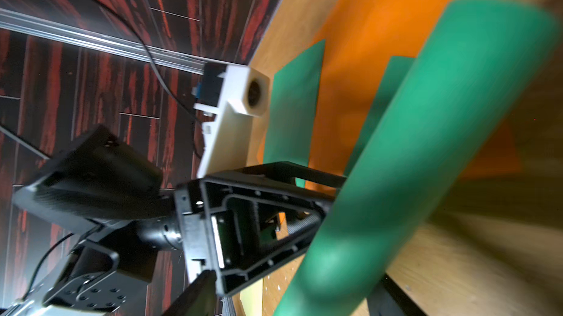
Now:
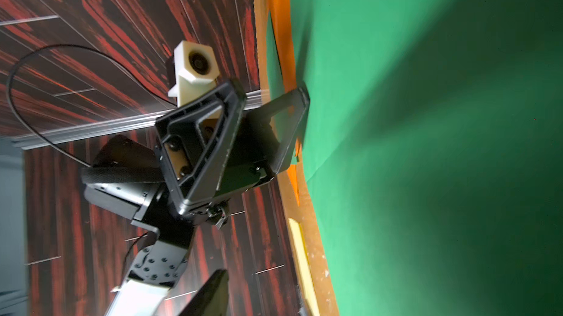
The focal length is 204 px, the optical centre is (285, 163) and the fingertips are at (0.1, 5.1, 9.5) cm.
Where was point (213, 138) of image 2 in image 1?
[291, 246]
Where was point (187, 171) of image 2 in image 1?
[235, 259]
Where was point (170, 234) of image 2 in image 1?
[128, 262]
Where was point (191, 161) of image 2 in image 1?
[241, 247]
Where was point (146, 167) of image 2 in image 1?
[140, 195]
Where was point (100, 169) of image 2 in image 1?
[67, 192]
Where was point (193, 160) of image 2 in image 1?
[244, 247]
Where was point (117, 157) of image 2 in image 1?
[95, 165]
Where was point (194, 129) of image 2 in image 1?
[250, 205]
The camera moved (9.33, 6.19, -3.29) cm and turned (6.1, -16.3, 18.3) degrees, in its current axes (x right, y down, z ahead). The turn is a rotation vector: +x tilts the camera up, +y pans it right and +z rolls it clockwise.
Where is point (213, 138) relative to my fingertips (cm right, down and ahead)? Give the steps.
Match in image 1: (291, 246)
Lens distortion: small
With the camera's turn undone = (291, 246) rotated by (-6.1, 16.3, -18.3) degrees = (386, 263)
Disparity in x = 386 - 213 = 173 px
Pixels from centre = 386 - 285 = 101 px
Depth = (focal length * move right - pixels from centre * move ahead) / disparity = (204 * 9.33 - 101 * (-3.29)) / 173 = (1903.32 - (-332.29)) / 173 = 2235.61 / 173 = 12.9 cm
Right of the camera = (x - centre x) * depth / focal length = (213 - 285) * 12.9 / 204 = -4.6 cm
Down from the camera = (y - centre y) * depth / focal length = (138 - 163) * 12.9 / 204 = -1.6 cm
Offset = (right, down, depth) - fingertips = (-4.6, -1.6, 12.9) - (0.1, 5.1, 9.5) = (-4.7, -6.7, 3.4) cm
If I closed now, would that point be between the fingertips? no
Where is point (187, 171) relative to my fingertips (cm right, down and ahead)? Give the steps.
Match in image 1: (235, 259)
Lens distortion: small
With the camera's turn undone = (235, 259) rotated by (-6.1, 16.3, -18.3) degrees = (330, 288)
Disparity in x = 330 - 187 = 143 px
Pixels from centre = 330 - 285 = 45 px
Depth = (focal length * move right - pixels from centre * move ahead) / disparity = (204 * 9.33 - 45 * (-3.29)) / 143 = (1903.32 - (-148.05)) / 143 = 2051.37 / 143 = 14.3 cm
Right of the camera = (x - centre x) * depth / focal length = (187 - 285) * 14.3 / 204 = -6.9 cm
Down from the camera = (y - centre y) * depth / focal length = (171 - 163) * 14.3 / 204 = 0.6 cm
Offset = (right, down, depth) - fingertips = (-6.9, 0.6, 14.3) - (0.1, 5.1, 9.5) = (-7.0, -4.5, 4.8) cm
If I closed now, would that point be between the fingertips? no
